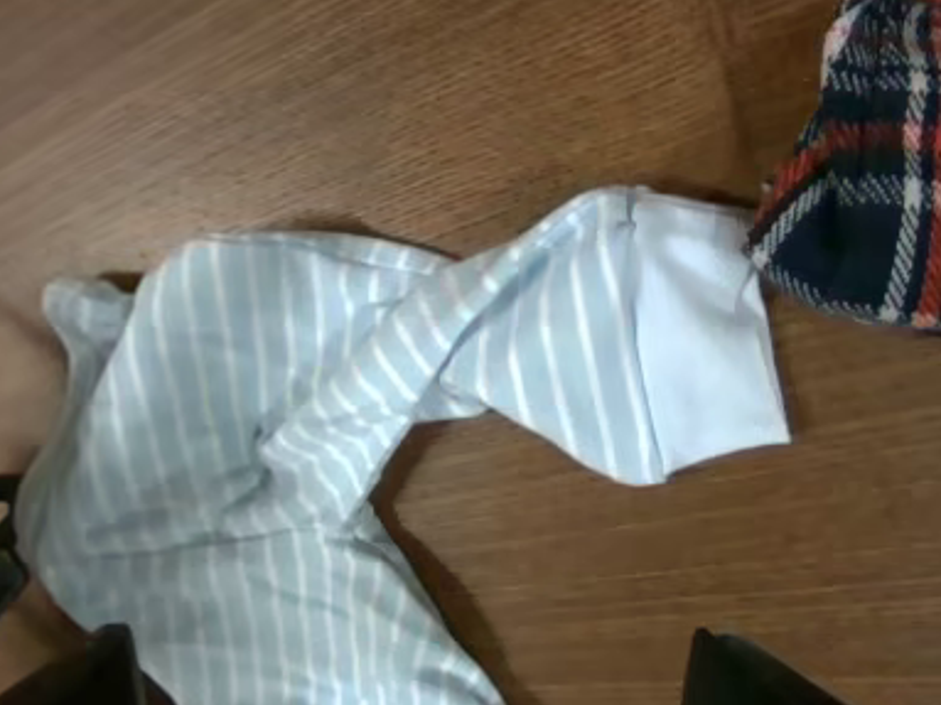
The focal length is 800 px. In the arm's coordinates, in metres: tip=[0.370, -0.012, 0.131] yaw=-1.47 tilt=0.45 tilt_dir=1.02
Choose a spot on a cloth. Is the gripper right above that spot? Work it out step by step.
Cloth: pixel (296, 342)
Going straight down, the gripper lands at: (611, 430)
Gap right in the picture ≈ -0.102 m
Gap up in the picture ≈ 0.018 m
Picture right, in the arm's axes = (cos(yaw), sin(yaw)) = (cos(-1.47), sin(-1.47)) = (0.101, -0.995)
Picture up, in the arm's axes = (-sin(yaw), cos(yaw)) = (0.995, 0.101)
Move = gap right × picture right + gap up × picture up = -0.102 × (0.101, -0.995) + 0.018 × (0.995, 0.101) = (0.008, 0.103) m
Goal = tip + move = (0.370, -0.012) + (0.008, 0.103) = (0.378, 0.091) m
Length of the move = √(0.008² + 0.103²) = 0.103 m
Lined up (within 0.02 m)? 0.103 ≥ 0.02, so no
